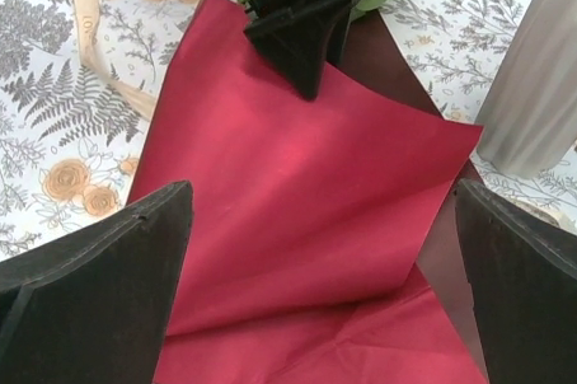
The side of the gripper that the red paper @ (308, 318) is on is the left.
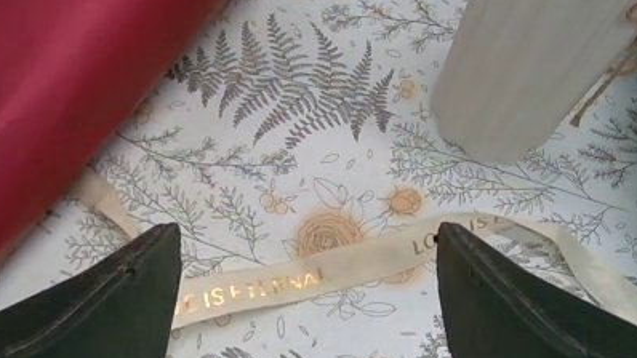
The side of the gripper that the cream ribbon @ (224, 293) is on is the left.
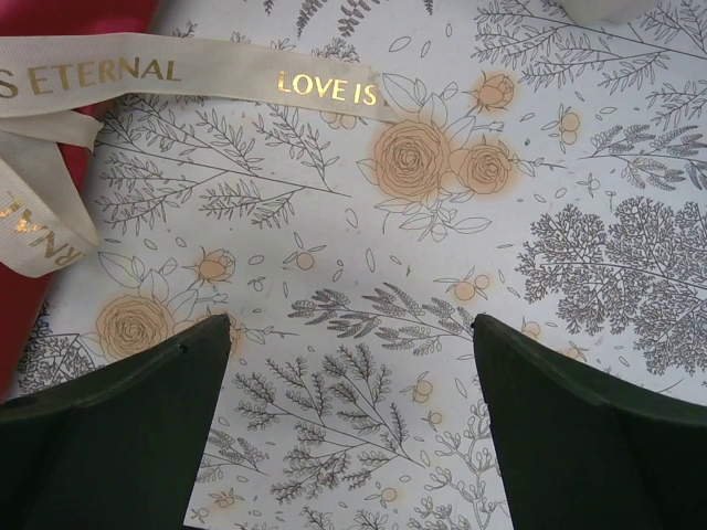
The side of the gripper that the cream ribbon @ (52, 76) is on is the left.
